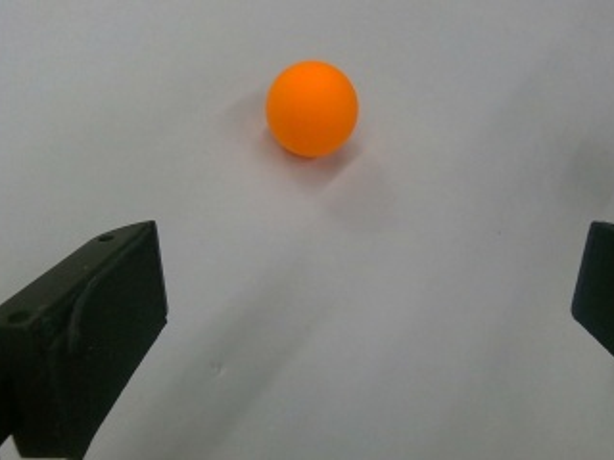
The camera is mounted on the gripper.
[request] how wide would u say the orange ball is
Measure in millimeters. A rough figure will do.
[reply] The physical width of the orange ball comes out to 39 millimeters.
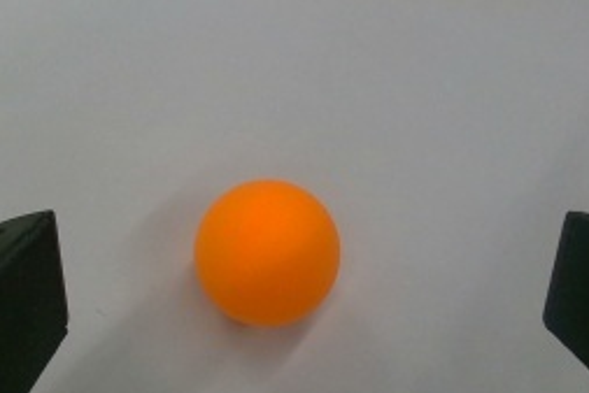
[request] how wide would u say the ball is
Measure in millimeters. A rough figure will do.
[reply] The physical width of the ball comes out to 39 millimeters.
